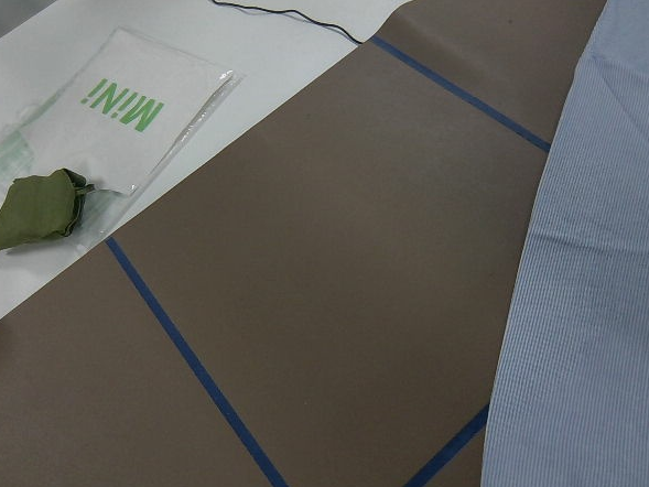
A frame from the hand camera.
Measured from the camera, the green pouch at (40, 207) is 27.8 in away.
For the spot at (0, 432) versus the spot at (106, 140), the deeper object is the spot at (106, 140).
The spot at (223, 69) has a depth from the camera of 32.5 in.
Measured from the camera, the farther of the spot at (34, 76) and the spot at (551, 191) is the spot at (34, 76).
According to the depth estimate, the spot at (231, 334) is 19.2 in from the camera.
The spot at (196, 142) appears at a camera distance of 30.0 in.
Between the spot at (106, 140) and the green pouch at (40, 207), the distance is 6.1 in.
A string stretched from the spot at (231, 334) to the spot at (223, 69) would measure 19.8 in.
